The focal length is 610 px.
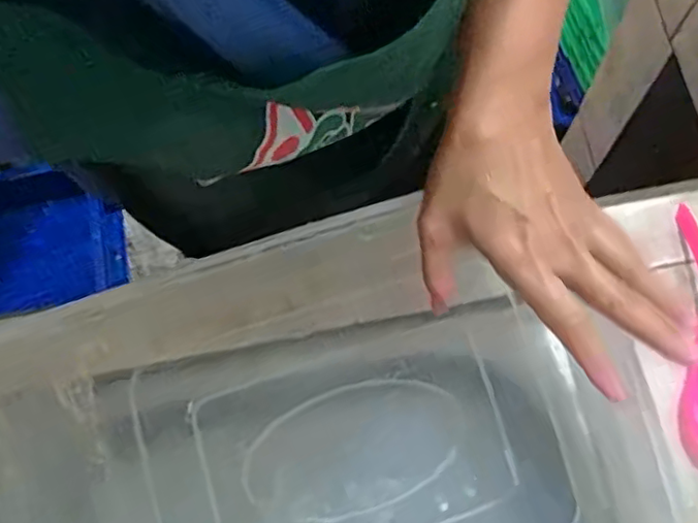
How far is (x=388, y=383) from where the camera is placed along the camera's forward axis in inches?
18.02

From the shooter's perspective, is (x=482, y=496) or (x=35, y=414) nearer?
(x=35, y=414)

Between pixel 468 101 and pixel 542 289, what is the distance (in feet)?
0.343

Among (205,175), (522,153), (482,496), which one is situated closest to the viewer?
(522,153)

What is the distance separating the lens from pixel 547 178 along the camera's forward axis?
1.010 feet

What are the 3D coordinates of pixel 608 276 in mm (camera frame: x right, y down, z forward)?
(136, 8, 304)

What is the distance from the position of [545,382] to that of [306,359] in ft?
0.598

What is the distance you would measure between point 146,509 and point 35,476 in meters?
0.085

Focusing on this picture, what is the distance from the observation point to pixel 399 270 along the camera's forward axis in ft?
1.504

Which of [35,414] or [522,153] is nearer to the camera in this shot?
[522,153]

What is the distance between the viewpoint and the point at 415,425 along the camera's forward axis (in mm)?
453

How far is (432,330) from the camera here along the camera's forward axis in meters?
0.456

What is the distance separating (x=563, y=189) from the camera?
0.309 metres

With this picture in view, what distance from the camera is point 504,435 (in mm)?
447

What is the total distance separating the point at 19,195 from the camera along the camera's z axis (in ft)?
1.161

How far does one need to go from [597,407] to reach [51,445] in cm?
37.1

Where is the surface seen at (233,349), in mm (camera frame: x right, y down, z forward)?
(-81, 64, 464)

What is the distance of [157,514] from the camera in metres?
0.455

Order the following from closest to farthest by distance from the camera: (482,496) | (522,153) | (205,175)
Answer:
(522,153), (205,175), (482,496)

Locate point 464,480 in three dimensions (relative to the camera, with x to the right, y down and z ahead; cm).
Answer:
(8.6, 16.0, 44.1)

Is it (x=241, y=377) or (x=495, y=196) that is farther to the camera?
(x=241, y=377)

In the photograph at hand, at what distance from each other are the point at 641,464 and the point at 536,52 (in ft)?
1.010

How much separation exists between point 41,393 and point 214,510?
0.148 metres
